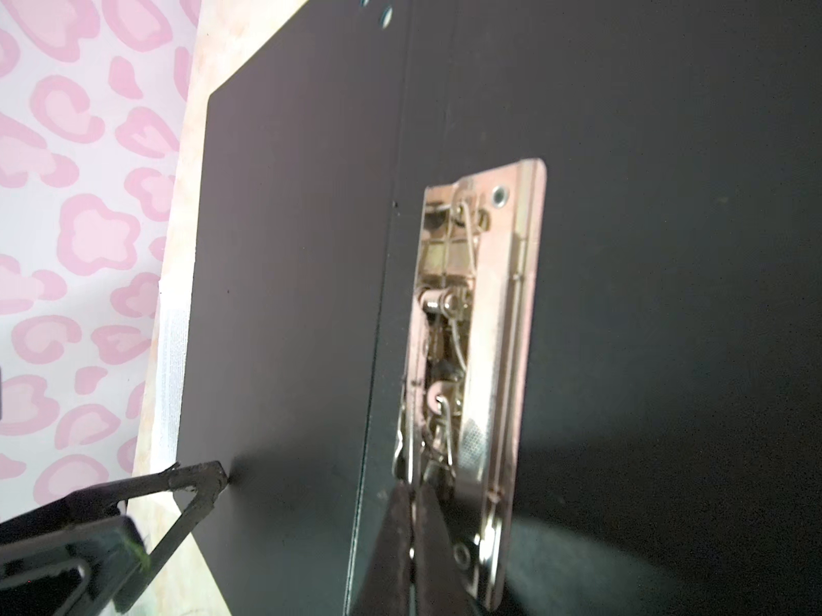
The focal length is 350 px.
Prompt: How far would my fingertips travel in a straight line to get to the clip seen at (502, 320)?
Response: Approximately 5cm.

